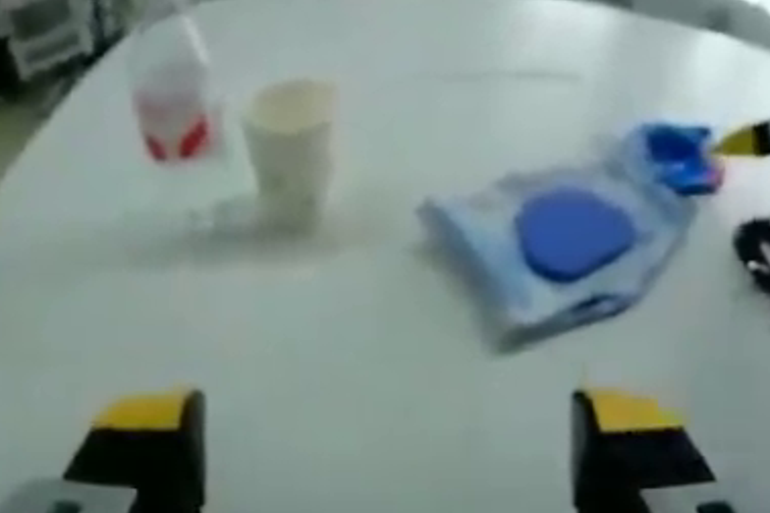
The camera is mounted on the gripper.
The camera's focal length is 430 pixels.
In a horizontally flipped copy of this photo, which side would the cup be on compared with the blue tissue pack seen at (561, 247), right or left? Answer: right
If a pointer landed on the cup when it was meant for the blue tissue pack, which direction would correct it, right or left? Answer: right
